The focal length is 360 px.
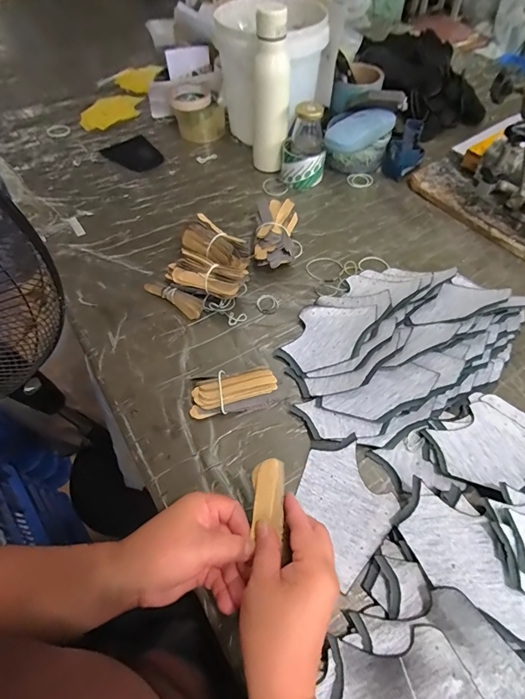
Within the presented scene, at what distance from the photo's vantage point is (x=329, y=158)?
0.722 meters

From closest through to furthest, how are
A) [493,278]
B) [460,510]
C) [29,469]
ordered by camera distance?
[460,510]
[493,278]
[29,469]

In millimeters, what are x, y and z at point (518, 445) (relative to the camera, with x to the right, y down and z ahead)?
(285, 107, 405)

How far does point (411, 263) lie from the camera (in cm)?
58.9

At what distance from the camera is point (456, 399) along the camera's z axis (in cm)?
43.3

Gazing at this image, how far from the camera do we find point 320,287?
0.562 metres

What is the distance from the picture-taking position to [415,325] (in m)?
0.466

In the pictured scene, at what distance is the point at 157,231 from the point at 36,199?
0.793 ft

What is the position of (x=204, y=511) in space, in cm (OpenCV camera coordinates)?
(-5.1, 14.1, 31.7)

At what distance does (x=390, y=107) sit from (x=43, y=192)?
2.157 feet

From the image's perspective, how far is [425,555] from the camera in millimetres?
337

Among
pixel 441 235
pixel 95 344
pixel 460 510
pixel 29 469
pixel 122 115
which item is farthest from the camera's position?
pixel 29 469

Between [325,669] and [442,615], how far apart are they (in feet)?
0.355

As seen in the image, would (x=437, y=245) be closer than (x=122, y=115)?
Yes

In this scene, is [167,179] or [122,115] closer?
[167,179]

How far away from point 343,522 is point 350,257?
1.320 ft

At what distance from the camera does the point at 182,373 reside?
470 mm

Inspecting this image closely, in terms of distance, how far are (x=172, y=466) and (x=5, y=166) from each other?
2.338 feet

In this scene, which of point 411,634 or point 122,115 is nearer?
point 411,634

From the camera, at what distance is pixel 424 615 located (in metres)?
0.313

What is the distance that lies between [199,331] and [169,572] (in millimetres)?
305

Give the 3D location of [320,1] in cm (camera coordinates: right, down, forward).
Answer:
(11.3, -68.5, 71.6)

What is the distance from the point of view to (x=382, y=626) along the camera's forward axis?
0.314 metres
